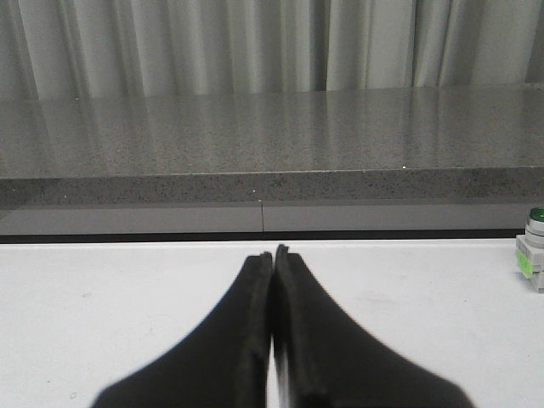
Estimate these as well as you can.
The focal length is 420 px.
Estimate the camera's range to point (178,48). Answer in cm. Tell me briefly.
Around 108.9 cm.
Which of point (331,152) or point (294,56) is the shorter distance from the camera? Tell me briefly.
Should be point (331,152).
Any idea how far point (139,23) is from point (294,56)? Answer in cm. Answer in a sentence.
I'd say 39.4 cm.
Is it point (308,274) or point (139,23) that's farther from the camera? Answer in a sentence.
Point (139,23) is the farther one.
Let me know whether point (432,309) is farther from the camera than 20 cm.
yes
